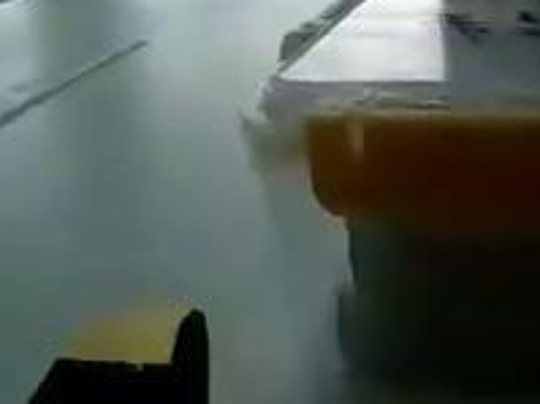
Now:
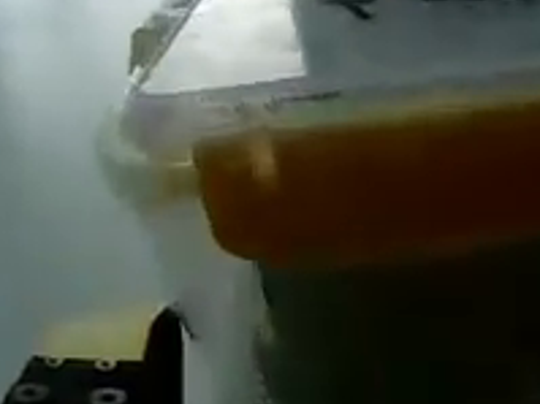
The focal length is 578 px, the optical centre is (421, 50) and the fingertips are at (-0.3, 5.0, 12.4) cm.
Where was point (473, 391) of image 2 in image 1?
[535, 371]
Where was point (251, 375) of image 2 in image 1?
[339, 330]
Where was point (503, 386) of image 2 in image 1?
out of view
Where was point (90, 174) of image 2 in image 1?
[232, 155]
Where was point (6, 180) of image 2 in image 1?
[151, 152]
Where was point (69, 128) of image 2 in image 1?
[216, 115]
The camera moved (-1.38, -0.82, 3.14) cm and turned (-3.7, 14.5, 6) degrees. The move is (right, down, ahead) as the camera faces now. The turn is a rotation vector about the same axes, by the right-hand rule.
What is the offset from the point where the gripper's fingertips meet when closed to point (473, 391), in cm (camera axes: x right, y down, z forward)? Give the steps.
Match in image 1: (535, 371)
Lens distortion: too large to triangulate
Depth ≈ 13.0 cm
Right of the camera ≈ 1.3 cm
Down from the camera ≈ 8.8 cm
From the fingertips = (right, down, depth) − fingertips = (1.3, 8.8, 13.0) − (-0.3, 5.0, 12.4) = (1.6, 3.8, 0.6) cm
If I closed now, would that point be between the fingertips? no
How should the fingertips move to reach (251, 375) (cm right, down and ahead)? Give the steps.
Match in image 1: (339, 330)
Lens distortion: too large to triangulate
Depth ≈ 13.7 cm
Right of the camera ≈ -4.7 cm
Down from the camera ≈ 9.0 cm
From the fingertips = (right, down, depth) − fingertips = (-4.7, 9.0, 13.7) − (-0.3, 5.0, 12.4) = (-4.4, 4.0, 1.3) cm
If I closed now, would that point be between the fingertips? no
